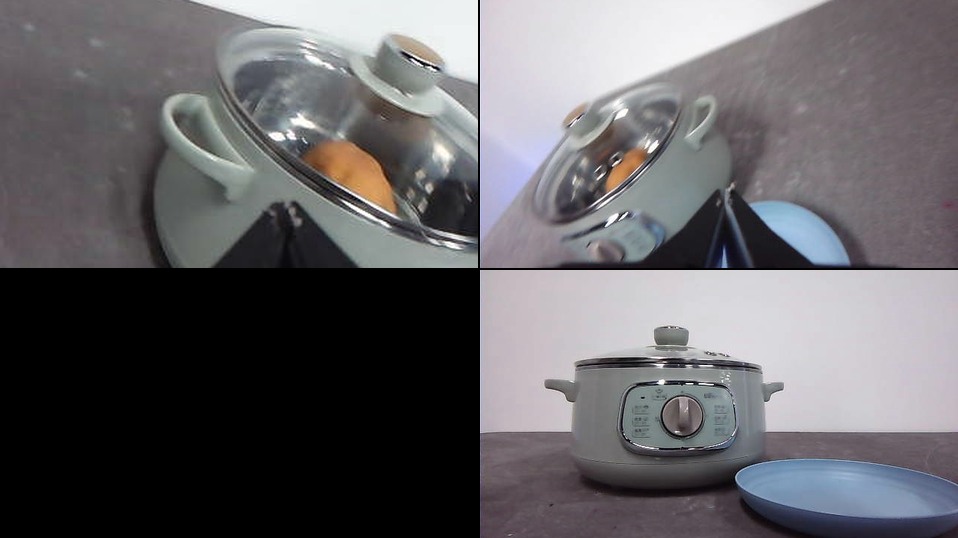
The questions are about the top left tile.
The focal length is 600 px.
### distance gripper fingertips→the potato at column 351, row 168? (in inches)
11.5

